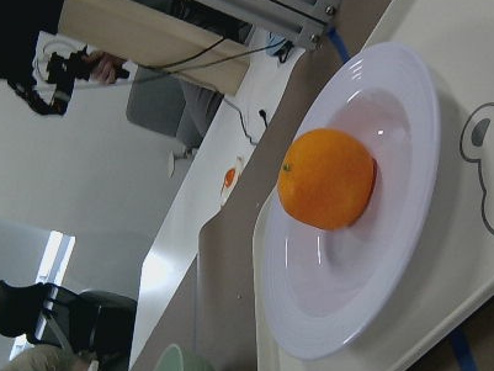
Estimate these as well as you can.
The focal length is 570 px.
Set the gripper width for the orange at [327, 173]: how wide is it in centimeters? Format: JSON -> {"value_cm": 6.6}
